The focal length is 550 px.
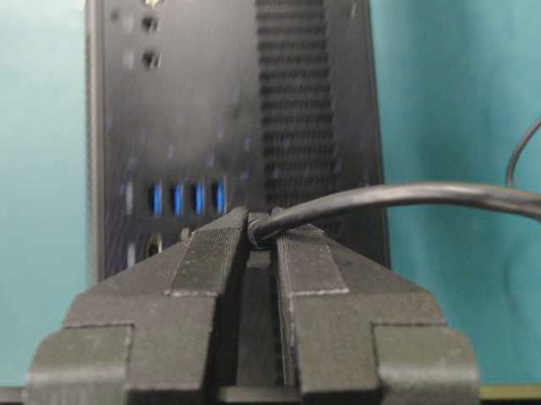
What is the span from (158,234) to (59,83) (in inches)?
9.15

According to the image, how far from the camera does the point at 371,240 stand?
216 millimetres

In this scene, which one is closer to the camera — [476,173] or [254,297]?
[254,297]

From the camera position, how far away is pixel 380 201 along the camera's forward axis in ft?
0.39

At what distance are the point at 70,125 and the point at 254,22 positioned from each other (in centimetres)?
21.4

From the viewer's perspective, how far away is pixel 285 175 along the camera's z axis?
0.22 m

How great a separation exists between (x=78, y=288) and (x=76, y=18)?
0.632 feet

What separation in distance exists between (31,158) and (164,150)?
0.22 meters

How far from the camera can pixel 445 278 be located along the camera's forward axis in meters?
0.41

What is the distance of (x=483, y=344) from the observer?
0.40 metres

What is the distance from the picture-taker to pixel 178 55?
21.7 cm

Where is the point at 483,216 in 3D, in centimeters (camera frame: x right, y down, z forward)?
(16.4, 0.4, 41.4)

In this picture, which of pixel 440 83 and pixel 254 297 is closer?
pixel 254 297

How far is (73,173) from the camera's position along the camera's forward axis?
38.6cm

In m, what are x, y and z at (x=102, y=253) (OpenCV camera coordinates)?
(-0.062, 0.016, 0.208)

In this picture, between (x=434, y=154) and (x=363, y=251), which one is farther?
(x=434, y=154)

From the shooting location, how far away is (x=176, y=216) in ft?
0.69
